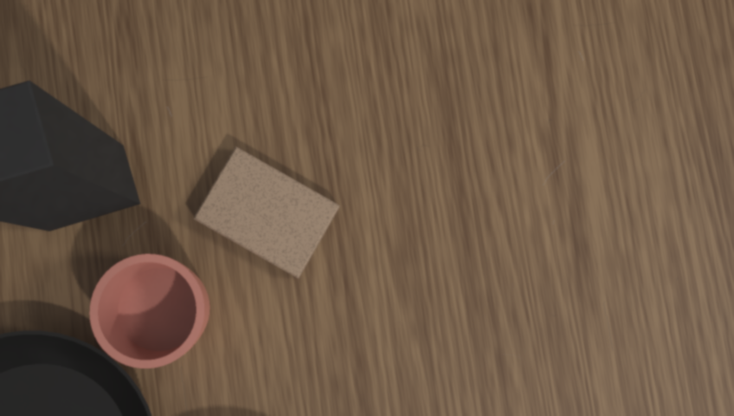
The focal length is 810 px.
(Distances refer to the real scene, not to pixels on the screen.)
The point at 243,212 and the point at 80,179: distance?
4 inches
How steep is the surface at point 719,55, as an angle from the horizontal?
0°
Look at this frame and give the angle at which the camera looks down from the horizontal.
84°
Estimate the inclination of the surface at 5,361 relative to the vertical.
51°
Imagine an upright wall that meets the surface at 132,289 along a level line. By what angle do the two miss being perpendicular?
0°
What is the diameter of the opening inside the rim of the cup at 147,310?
2 inches
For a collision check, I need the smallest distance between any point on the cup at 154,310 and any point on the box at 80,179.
1 inch
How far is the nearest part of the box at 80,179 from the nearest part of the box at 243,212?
1 inch
